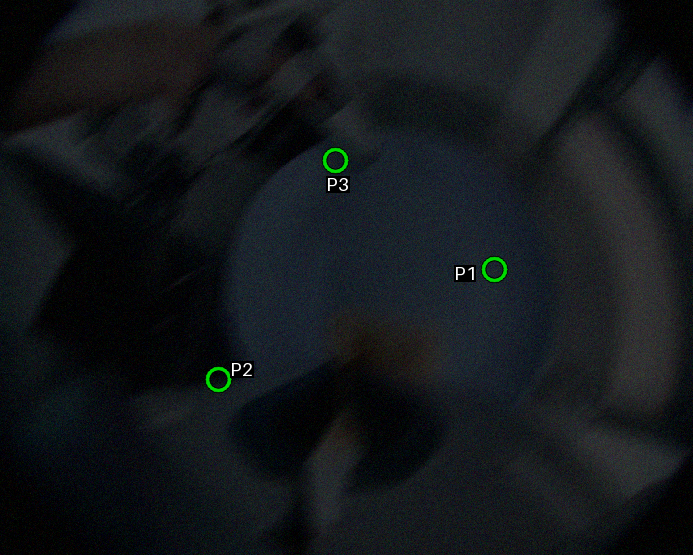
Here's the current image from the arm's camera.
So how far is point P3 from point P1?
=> 16.8 cm
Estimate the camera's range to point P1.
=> 11.3 cm
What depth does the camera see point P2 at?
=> 12.4 cm
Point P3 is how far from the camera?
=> 13.3 cm
